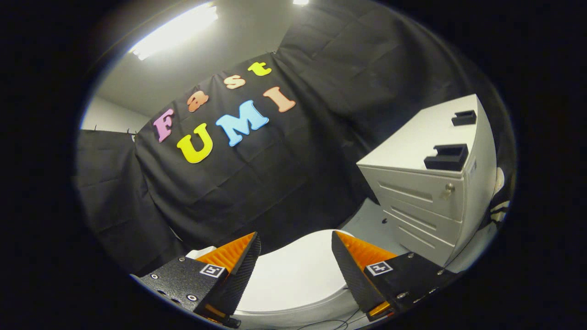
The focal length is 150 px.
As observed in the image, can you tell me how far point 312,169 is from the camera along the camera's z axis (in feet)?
3.45

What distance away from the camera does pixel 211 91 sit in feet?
3.36

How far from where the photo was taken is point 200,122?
97.6 centimetres

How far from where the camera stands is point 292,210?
98.0cm

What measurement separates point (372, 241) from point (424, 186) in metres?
0.68

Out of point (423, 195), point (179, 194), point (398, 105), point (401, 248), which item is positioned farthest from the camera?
point (179, 194)

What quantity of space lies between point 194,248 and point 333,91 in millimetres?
1697

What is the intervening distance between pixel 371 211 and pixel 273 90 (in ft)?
4.46

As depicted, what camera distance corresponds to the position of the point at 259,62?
3.699ft

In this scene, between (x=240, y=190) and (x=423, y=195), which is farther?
(x=240, y=190)

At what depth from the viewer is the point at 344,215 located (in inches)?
42.27

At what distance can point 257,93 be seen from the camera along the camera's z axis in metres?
1.08

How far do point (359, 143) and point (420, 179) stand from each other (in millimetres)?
868

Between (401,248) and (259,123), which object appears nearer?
(401,248)

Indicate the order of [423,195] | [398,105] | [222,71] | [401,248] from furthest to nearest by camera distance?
[222,71], [398,105], [401,248], [423,195]

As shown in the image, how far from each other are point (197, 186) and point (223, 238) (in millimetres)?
456

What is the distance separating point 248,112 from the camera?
104.0cm

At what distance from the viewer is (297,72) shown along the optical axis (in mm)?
1044

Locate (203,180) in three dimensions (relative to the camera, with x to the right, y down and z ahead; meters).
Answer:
(-0.665, 0.077, 0.918)

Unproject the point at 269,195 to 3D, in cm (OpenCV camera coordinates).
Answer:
(-18.4, 18.9, 96.6)

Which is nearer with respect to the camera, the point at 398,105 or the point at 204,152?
the point at 398,105

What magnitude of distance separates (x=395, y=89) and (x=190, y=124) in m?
1.52

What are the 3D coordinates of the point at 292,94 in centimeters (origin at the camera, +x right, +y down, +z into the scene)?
(-4.2, -74.4, 111.8)
